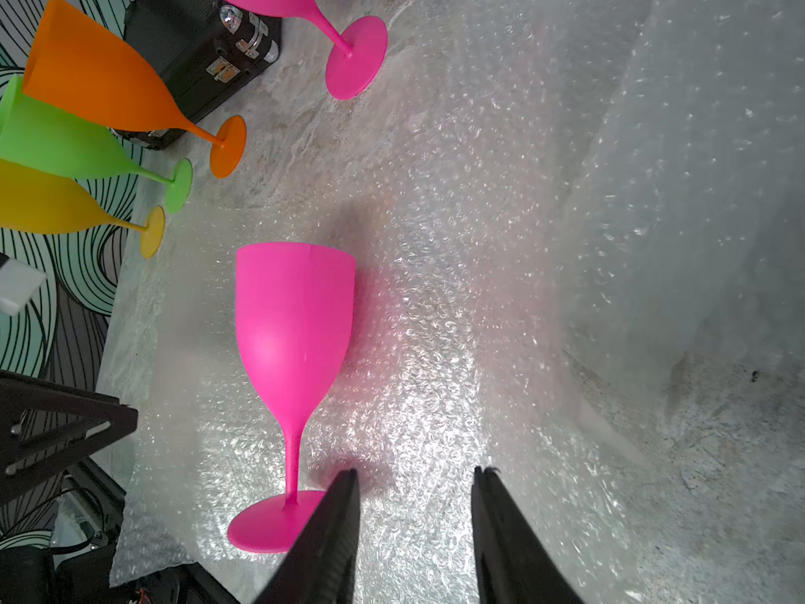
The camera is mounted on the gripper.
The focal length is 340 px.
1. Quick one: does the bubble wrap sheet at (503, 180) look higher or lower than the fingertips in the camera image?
higher
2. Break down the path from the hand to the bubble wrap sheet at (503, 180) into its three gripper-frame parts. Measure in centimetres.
right 6.1 cm, then up 5.0 cm, then forward 16.4 cm
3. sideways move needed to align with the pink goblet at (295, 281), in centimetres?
left 7.2 cm
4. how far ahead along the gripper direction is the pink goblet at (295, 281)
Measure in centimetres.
13.9 cm
